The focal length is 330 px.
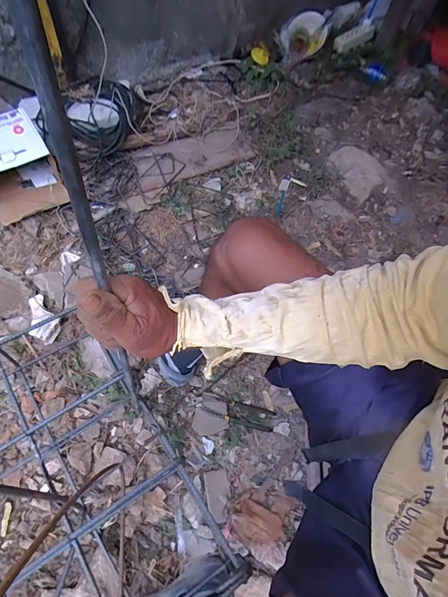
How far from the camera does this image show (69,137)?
106.8 cm

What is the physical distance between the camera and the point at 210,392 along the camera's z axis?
807 mm

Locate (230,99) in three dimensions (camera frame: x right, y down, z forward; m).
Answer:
(0.016, -0.732, 1.282)

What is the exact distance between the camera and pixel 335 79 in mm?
1338

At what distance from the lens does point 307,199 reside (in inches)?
43.85

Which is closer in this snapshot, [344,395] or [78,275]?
[344,395]

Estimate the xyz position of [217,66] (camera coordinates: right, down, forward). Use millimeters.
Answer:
(-31, -891, 1341)

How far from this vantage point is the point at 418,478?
334 mm

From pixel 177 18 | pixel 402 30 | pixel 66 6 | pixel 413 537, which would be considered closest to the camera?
pixel 413 537

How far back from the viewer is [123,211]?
3.414 feet

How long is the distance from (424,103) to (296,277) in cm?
136.3

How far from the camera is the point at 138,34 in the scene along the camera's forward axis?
46.94 inches

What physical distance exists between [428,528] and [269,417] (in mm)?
537

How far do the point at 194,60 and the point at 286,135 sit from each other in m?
0.514

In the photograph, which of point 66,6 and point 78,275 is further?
point 66,6

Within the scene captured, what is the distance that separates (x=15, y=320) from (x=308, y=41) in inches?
58.23

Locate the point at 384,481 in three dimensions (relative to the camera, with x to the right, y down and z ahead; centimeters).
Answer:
(16.2, 18.7, 34.6)

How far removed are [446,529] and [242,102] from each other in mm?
1374

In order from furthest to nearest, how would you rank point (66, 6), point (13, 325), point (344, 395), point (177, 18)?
point (177, 18) > point (66, 6) > point (13, 325) > point (344, 395)

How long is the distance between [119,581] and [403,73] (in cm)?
191.5

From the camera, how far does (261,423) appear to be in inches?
31.22

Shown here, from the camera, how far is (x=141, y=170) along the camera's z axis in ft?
3.654
